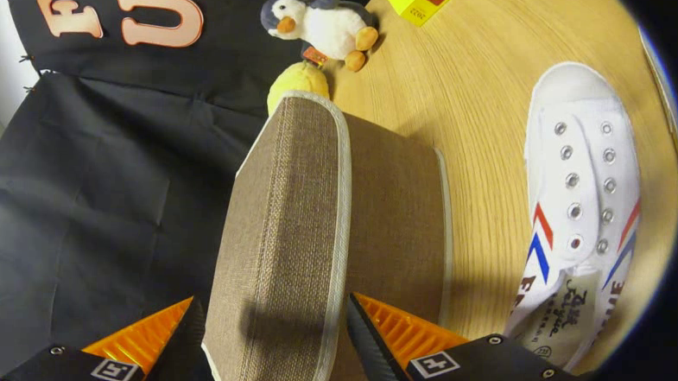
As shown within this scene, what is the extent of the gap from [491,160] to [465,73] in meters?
0.122

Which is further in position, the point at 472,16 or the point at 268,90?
the point at 268,90

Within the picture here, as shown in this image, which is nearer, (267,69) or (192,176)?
(267,69)

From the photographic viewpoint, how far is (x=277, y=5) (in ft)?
1.276

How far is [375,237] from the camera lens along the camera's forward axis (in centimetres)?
20.0

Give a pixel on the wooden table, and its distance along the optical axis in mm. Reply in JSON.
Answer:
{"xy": [470, 88], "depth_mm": 260}

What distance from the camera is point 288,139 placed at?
17.7 centimetres

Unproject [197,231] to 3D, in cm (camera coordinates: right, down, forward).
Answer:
(-50.3, 17.7, 91.9)

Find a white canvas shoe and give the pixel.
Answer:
(579, 207)

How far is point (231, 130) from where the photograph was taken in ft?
3.381

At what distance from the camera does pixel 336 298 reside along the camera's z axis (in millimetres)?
154

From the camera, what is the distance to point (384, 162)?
22.9cm

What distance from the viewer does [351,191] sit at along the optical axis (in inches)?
7.89

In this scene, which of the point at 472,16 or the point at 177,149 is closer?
the point at 472,16

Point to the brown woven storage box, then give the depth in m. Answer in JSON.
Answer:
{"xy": [401, 234], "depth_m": 0.214}

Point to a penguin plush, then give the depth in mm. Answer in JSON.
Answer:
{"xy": [319, 26], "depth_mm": 419}

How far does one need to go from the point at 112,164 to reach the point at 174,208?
1.042ft

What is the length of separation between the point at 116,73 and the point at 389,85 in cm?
110.1

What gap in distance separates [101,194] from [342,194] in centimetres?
101.6

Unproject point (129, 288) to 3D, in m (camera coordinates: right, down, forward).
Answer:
(-0.695, 0.403, 0.722)

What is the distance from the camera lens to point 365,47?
438 mm
